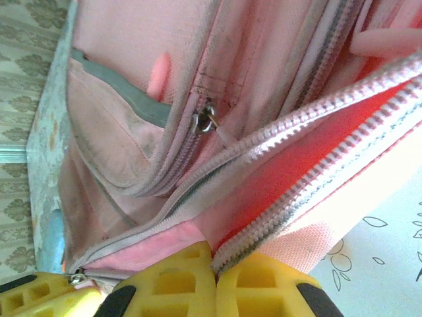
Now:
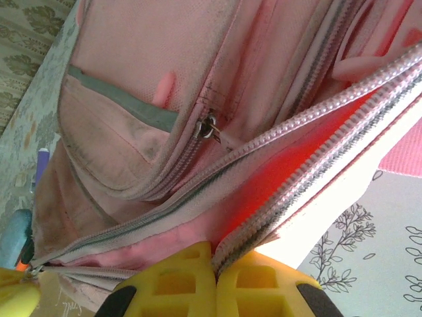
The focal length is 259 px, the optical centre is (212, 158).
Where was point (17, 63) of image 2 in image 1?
[29, 64]
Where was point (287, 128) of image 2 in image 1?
moved
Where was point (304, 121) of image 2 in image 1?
moved
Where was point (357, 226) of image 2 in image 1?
out of view
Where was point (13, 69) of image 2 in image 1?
[26, 70]
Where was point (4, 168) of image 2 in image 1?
[35, 171]
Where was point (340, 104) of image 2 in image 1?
moved
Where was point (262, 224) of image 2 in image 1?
moved
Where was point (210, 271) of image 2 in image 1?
on the gripper
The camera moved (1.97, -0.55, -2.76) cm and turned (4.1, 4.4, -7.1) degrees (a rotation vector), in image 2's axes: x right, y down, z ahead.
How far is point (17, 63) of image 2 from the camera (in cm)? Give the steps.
Same point in image 1: (29, 64)
Lens distortion: small
With the camera's turn undone = (29, 64) rotated by (-4.1, -4.4, 7.1) degrees = (16, 56)
Disparity in y = 56 - 63 = -7 px, too small to triangulate
Depth ≈ 58.1 cm
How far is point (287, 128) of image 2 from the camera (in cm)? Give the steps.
Same point in image 1: it moved, so can't triangulate
Depth ≈ 8.2 cm
